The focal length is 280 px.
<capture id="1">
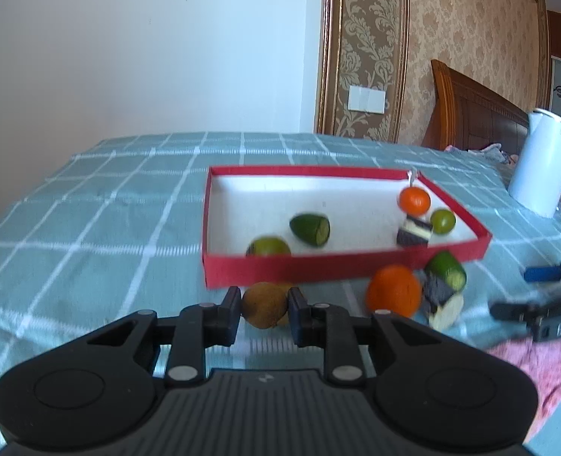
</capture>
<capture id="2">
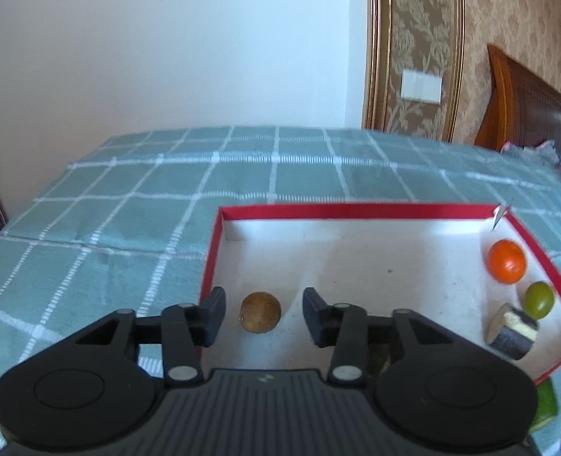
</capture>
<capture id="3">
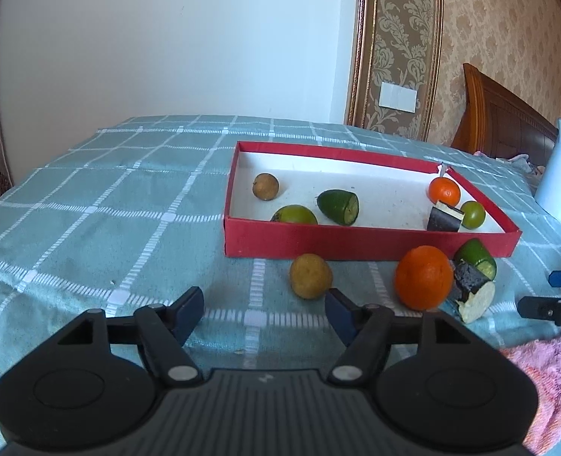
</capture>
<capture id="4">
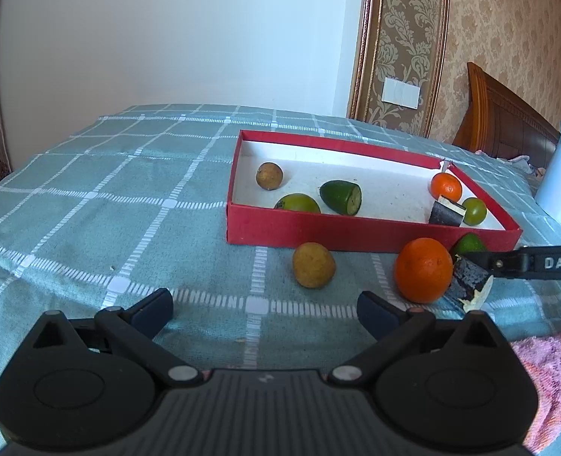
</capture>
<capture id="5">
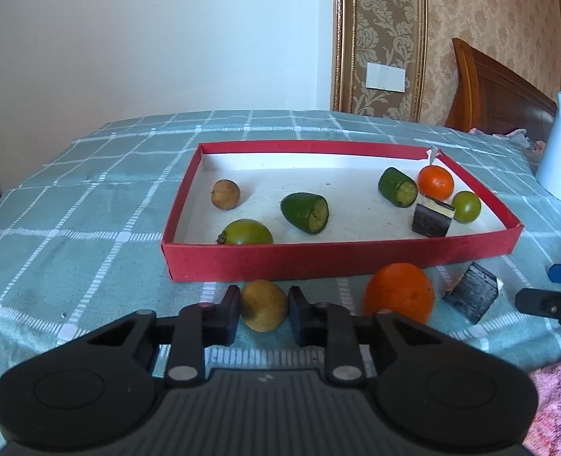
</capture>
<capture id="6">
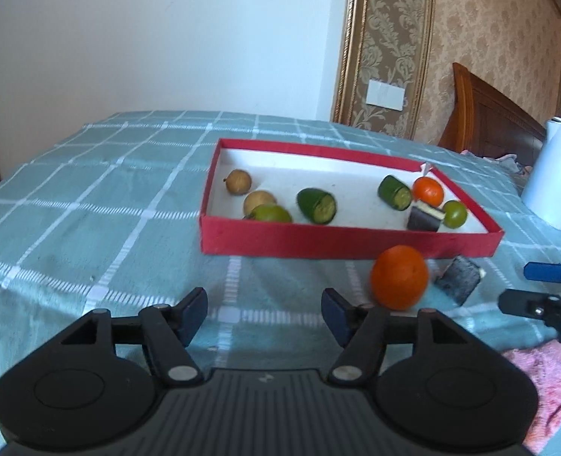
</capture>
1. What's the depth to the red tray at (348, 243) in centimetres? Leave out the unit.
20.5
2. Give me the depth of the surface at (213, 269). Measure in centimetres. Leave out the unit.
19.1
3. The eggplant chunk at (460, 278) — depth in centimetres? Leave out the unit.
17.9
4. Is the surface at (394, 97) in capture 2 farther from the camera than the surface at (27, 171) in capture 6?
Yep
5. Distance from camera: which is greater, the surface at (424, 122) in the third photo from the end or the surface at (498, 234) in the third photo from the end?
surface at (424, 122) in the third photo from the end
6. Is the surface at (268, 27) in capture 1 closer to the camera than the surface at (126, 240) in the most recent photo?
Nope
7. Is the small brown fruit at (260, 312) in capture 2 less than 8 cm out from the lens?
Nope
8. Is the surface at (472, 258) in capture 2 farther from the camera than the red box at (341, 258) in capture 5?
Yep
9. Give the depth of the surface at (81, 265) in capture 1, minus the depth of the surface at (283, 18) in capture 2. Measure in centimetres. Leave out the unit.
-36.8
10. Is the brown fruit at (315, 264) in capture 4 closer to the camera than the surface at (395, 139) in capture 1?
Yep
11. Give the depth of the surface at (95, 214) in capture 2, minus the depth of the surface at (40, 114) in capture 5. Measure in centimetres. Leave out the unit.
-30.4
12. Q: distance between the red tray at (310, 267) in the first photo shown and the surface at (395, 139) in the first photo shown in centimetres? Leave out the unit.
102.4
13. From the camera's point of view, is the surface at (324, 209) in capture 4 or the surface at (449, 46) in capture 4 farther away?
surface at (449, 46) in capture 4
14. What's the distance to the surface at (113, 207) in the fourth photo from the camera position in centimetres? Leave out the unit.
22.0
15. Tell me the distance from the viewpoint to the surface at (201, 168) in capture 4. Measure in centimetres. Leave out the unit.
30.7
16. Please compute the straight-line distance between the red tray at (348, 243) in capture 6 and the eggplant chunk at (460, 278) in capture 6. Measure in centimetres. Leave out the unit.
9.4
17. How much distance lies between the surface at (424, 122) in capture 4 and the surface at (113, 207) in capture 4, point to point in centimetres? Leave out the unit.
108.8
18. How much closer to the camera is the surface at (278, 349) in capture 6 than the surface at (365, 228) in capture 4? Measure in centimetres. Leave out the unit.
4.9
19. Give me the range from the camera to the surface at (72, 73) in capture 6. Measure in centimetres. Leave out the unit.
57.9
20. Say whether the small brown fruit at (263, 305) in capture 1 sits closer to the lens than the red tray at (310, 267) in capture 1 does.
Yep
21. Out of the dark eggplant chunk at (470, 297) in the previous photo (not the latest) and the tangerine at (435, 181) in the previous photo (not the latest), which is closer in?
dark eggplant chunk
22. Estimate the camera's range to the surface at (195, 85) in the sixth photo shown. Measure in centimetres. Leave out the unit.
74.8
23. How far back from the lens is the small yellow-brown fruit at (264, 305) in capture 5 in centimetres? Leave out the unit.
13.7
